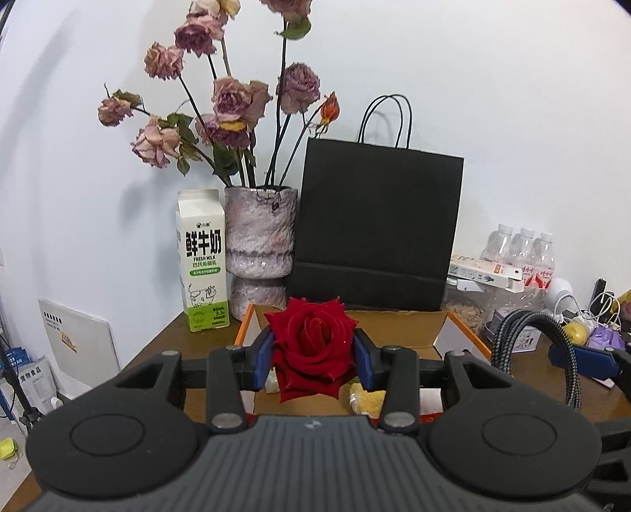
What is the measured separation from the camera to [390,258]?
0.454 m

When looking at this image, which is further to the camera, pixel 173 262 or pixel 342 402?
pixel 173 262

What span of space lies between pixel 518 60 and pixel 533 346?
612 millimetres

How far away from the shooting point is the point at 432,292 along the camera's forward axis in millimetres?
453

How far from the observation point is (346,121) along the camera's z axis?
0.503 m

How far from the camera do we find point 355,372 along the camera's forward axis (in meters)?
0.131

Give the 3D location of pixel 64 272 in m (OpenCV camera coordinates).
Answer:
(-0.778, 0.030, 0.673)

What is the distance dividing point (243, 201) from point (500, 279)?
43.3 cm

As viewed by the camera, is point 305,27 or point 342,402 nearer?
point 305,27

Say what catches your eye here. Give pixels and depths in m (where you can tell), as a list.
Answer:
- paper bag (379, 225): 0.444 m
- rose (312, 347): 0.131 m
- milk carton (203, 260): 0.439 m
- vase (260, 244): 0.453 m
- table (166, 347)

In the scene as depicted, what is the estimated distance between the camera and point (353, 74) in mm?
474

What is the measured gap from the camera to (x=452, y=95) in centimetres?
46.2

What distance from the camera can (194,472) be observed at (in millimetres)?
41

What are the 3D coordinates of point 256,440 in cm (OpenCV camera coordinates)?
(-1.2, 3.7, 5.2)

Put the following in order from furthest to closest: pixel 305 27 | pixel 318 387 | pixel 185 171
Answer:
pixel 185 171
pixel 305 27
pixel 318 387

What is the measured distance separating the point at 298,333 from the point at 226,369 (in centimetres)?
5.6

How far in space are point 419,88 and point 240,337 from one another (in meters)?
0.530

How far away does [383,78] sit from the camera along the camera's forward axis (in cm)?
47.1
